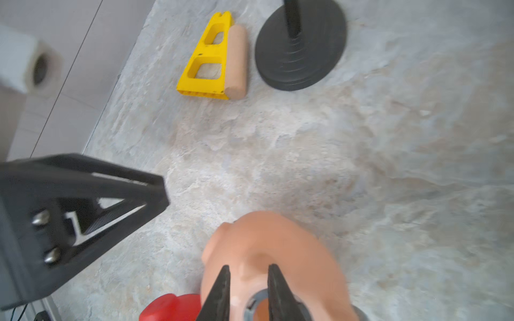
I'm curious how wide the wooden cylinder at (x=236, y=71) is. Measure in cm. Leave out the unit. 2.8
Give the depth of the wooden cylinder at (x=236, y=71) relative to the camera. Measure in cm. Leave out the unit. 24.6
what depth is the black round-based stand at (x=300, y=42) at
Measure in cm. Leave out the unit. 22.6
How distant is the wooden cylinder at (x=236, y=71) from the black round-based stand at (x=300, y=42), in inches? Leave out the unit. 3.5
